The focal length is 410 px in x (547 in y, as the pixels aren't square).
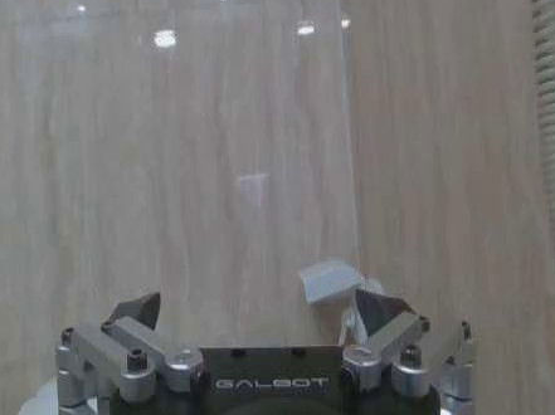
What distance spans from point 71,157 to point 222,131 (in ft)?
0.90

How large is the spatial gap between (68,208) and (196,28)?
0.33 metres

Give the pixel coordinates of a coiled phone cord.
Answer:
(553, 111)

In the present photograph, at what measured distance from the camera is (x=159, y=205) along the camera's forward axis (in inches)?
27.99

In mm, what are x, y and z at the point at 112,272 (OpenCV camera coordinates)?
(-292, 86, 703)

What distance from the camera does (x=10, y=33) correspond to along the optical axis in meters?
0.69

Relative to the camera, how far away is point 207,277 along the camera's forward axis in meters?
0.72

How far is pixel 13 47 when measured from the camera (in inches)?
27.00

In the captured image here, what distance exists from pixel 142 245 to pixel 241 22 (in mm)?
350

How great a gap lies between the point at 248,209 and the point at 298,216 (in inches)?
3.55

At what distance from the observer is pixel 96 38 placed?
0.70m

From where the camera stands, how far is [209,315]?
2.360 ft

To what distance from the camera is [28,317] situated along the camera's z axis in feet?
2.25

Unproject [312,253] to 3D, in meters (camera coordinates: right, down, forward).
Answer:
(0.062, 0.060, 0.733)

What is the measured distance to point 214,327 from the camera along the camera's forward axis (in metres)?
0.72
